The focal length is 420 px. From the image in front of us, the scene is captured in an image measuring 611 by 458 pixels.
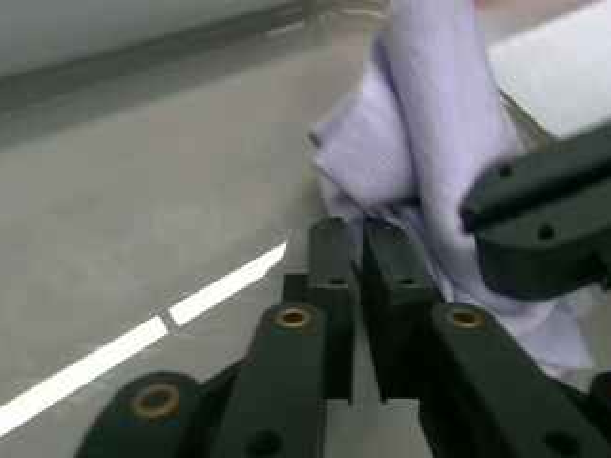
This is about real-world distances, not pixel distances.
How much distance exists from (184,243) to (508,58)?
175 millimetres

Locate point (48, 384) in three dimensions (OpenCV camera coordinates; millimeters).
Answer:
(-56, 34, 90)

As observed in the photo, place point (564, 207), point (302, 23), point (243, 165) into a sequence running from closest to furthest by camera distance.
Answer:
point (564, 207) → point (243, 165) → point (302, 23)

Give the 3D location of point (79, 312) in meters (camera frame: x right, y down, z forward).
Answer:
(-0.054, 0.020, 0.099)

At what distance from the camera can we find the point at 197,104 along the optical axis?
0.451 feet

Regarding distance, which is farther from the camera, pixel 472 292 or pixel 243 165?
pixel 243 165

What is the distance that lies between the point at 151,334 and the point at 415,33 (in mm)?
90

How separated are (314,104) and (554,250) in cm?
9.9

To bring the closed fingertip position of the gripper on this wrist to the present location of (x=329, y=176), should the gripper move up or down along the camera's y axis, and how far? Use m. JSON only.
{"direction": "up", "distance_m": 0.019}

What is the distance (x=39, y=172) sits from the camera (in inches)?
4.46

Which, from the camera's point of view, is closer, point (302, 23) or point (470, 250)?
point (470, 250)

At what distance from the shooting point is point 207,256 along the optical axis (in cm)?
11.3

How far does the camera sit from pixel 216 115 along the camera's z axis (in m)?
0.137

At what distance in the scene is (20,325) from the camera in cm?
9.5

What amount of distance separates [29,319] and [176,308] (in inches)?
1.28

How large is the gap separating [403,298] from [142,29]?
12.4 centimetres

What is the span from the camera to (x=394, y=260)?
7.7 centimetres

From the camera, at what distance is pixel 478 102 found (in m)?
0.088

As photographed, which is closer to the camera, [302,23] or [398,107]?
[398,107]

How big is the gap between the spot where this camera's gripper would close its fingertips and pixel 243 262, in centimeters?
2.8

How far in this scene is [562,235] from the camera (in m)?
0.075

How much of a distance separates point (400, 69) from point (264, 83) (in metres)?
0.075

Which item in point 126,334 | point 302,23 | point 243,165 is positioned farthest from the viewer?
point 302,23

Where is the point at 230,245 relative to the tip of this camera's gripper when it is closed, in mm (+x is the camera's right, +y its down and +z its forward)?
(-32, -3, 3)

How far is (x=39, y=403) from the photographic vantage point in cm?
8.8

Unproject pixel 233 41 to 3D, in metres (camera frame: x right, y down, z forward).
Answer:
(-0.027, -0.071, 0.156)

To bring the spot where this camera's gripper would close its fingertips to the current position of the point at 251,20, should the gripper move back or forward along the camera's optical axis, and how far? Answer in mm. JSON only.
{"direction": "forward", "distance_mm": 47}
